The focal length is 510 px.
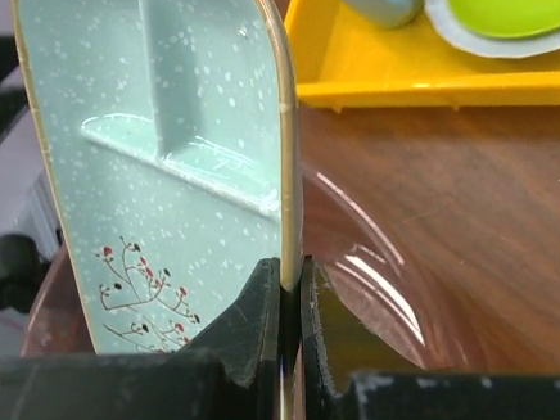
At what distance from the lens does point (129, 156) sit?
185 millimetres

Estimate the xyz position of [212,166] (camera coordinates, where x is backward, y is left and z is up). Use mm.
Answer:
(-166, 22, 14)

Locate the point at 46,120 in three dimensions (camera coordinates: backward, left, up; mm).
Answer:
(-195, 89, 34)

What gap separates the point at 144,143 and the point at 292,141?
77mm

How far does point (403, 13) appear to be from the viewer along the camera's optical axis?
47.0 centimetres

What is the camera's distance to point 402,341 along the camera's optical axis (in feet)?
1.36

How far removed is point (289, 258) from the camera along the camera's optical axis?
127 mm

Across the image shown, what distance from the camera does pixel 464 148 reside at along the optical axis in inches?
16.84

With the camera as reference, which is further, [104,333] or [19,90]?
[19,90]

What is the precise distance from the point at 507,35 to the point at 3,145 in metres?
0.78

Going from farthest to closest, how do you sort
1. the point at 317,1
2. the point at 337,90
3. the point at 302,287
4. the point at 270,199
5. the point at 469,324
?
1. the point at 317,1
2. the point at 337,90
3. the point at 469,324
4. the point at 270,199
5. the point at 302,287

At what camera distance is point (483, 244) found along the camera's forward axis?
39.6cm

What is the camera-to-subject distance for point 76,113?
0.19m

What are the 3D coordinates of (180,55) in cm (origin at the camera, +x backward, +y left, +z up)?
(-15.8, 3.1, 4.8)

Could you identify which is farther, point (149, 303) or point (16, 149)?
point (16, 149)

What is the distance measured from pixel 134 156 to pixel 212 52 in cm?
5.2

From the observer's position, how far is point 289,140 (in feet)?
0.41

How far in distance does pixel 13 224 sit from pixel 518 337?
0.87 m

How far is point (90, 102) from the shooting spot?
0.621 ft

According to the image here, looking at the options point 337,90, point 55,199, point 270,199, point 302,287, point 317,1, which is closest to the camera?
point 302,287

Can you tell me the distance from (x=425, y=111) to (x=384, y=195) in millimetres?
87

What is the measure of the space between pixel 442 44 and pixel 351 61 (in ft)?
0.33

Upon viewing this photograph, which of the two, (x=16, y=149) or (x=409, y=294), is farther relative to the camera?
(x=16, y=149)
